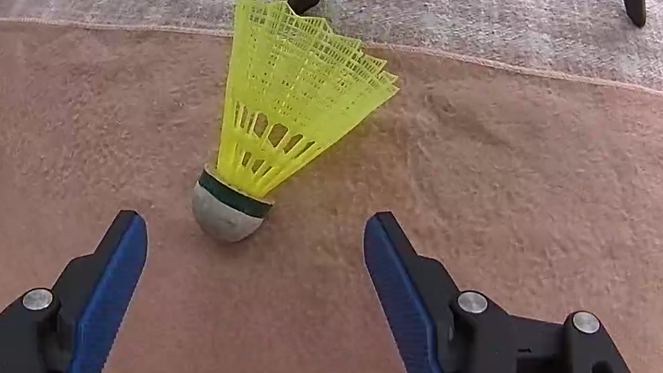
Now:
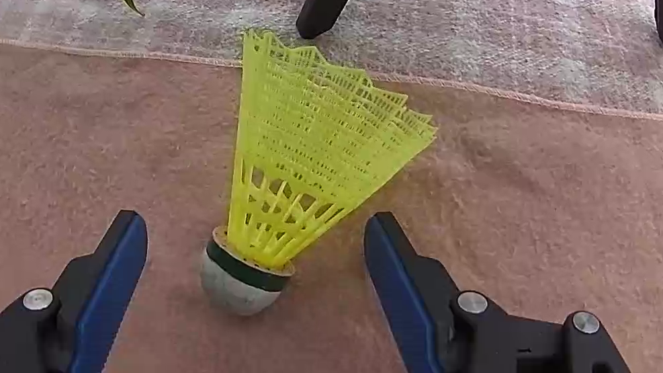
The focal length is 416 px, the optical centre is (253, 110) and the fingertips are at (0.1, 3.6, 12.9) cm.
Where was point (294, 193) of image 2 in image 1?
[275, 133]
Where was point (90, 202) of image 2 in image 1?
[102, 153]
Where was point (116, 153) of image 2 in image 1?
[127, 111]
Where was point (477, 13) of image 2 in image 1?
out of view
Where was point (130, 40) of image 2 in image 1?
[143, 17]
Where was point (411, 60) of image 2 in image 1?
[386, 31]
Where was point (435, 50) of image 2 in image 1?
[409, 23]
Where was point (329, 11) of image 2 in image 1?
out of view
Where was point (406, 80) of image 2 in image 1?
[380, 46]
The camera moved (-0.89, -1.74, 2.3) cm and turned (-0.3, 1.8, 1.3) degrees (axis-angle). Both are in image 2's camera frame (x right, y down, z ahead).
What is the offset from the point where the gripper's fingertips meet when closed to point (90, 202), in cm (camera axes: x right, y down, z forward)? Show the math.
Same point in image 1: (102, 153)
Lens distortion: too large to triangulate
Depth ≈ 16.0 cm
Right of the camera ≈ -6.8 cm
Down from the camera ≈ 3.8 cm
Offset = (right, down, depth) − fingertips = (-6.8, 3.8, 16.0) − (0.1, 3.6, 12.9) = (-6.9, 0.2, 3.1) cm
Is that point where the fingertips would close? no
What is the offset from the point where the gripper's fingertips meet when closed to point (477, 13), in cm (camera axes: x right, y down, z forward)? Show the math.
Same point in image 1: out of view, so can't triangulate
Depth ≈ 14.9 cm
Right of the camera ≈ 9.2 cm
Down from the camera ≈ -4.0 cm
Offset = (right, down, depth) − fingertips = (9.2, -4.0, 14.9) − (0.1, 3.6, 12.9) = (9.1, -7.6, 2.0) cm
Is that point where the fingertips would close? no
